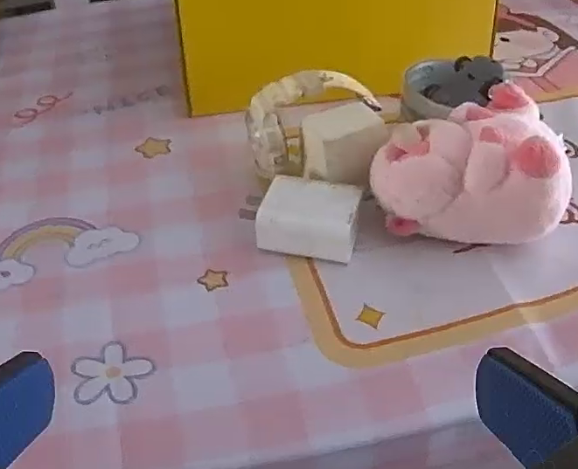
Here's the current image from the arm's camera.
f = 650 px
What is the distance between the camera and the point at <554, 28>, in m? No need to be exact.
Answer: 0.60
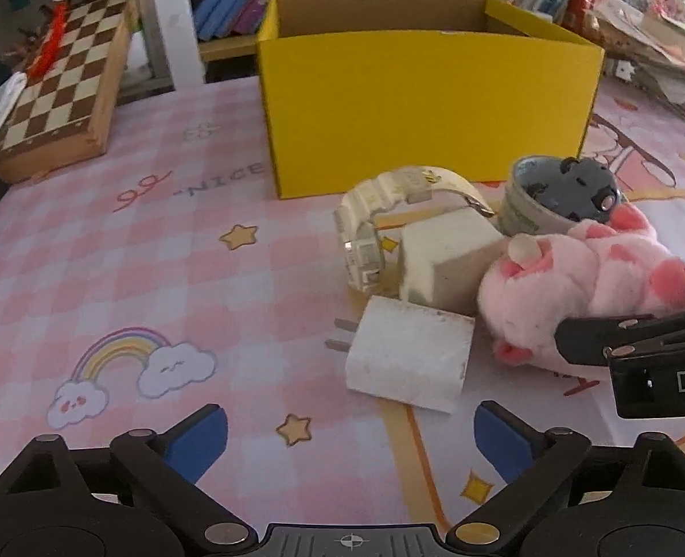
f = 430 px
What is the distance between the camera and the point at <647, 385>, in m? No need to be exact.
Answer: 0.10
